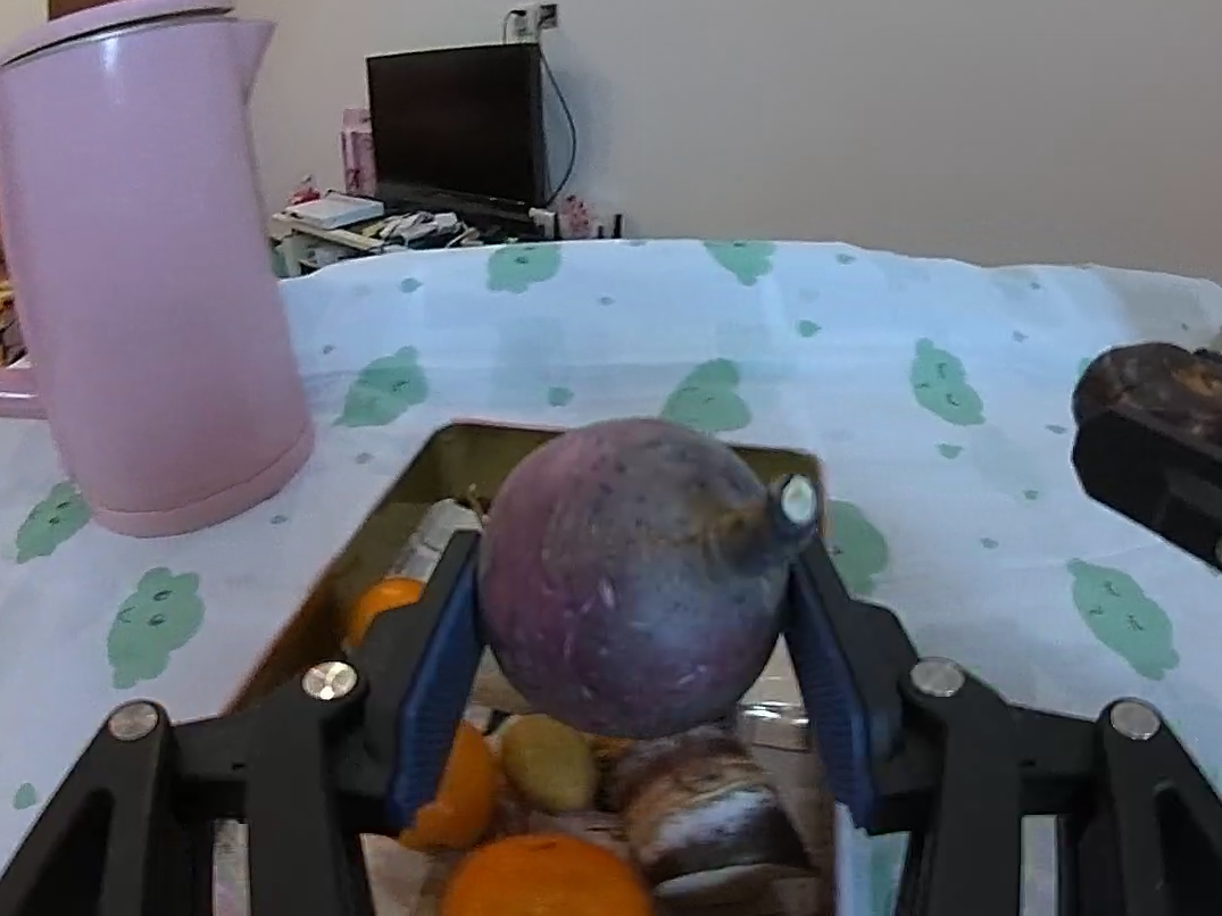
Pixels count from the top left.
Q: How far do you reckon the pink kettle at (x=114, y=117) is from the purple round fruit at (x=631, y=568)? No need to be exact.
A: 258 mm.
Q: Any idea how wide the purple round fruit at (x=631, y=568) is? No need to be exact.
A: 45 mm.
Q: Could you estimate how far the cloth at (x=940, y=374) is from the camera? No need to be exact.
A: 386 mm.
